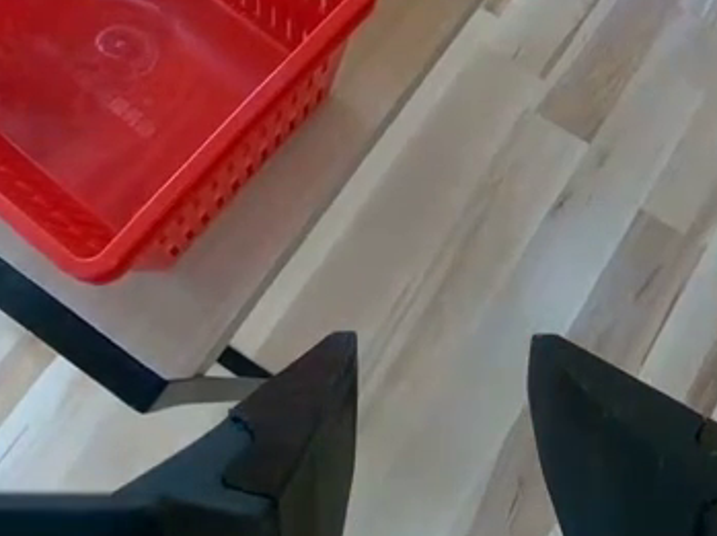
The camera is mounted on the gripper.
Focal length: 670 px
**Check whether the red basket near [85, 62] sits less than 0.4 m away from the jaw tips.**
yep

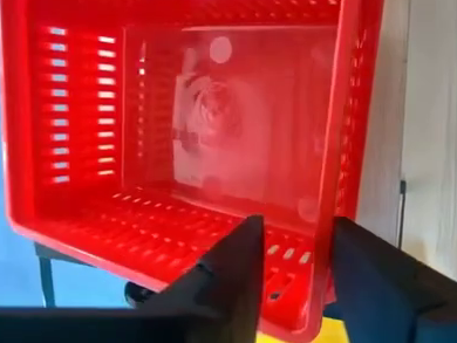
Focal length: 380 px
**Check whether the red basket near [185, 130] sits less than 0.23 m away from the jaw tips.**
yep

